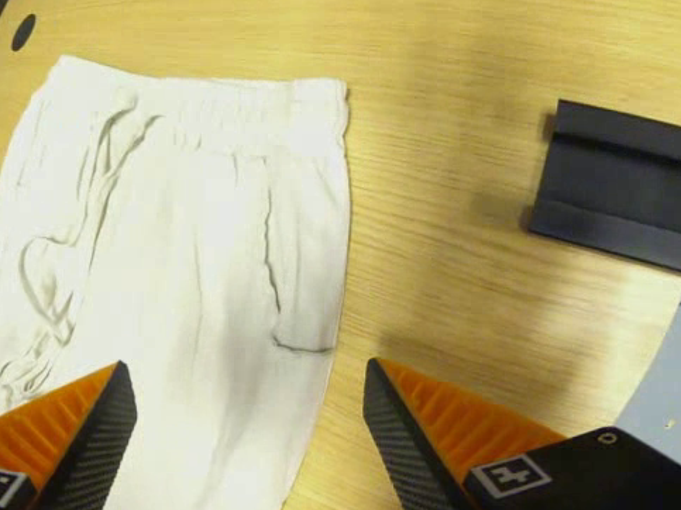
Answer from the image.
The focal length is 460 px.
Prompt: Estimate how far from the lens the surface at 330,402 is.
1: 207 mm
2: 372 mm
Response: 1

Prompt: How much farther away does the surface at 169,181 sit than the surface at 619,150?
1: 11 mm
2: 23 mm
3: 47 mm
4: 95 mm
Response: 4

Prompt: nearer the camera? the surface at 470,210 or the surface at 34,385
1: the surface at 34,385
2: the surface at 470,210
Response: 2

Prompt: need distance the surface at 619,150 to the surface at 330,402
1: 285 mm
2: 174 mm
Response: 2

Prompt: please estimate depth for the surface at 310,9
1: 128 mm
2: 225 mm
3: 73 mm
4: 41 mm
Response: 2

Prompt: How far is the surface at 310,9 from the surface at 288,140?
1: 96 mm
2: 192 mm
Response: 1

Prompt: What's the camera's distance to the surface at 288,140?
1: 466 mm
2: 219 mm
Response: 2

